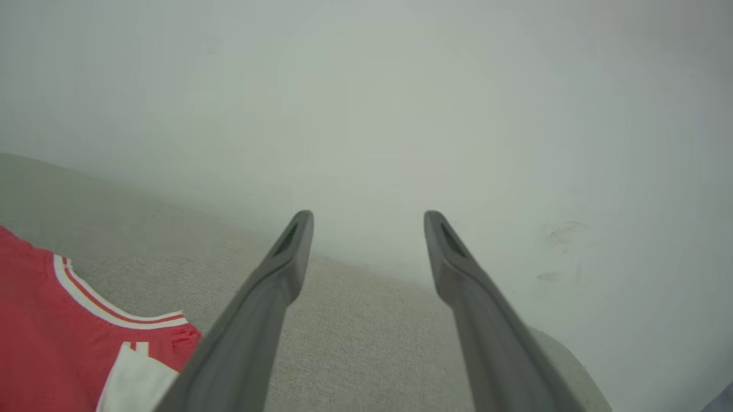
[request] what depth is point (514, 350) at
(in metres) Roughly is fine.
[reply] approximately 0.06 metres
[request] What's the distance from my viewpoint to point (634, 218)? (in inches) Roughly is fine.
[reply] approximately 19 inches
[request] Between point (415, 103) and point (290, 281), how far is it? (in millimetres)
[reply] approximately 473 millimetres
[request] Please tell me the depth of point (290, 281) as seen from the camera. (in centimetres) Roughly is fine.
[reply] approximately 8 centimetres
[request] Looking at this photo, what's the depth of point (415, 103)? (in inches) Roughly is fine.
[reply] approximately 20 inches
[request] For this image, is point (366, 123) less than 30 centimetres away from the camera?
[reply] no
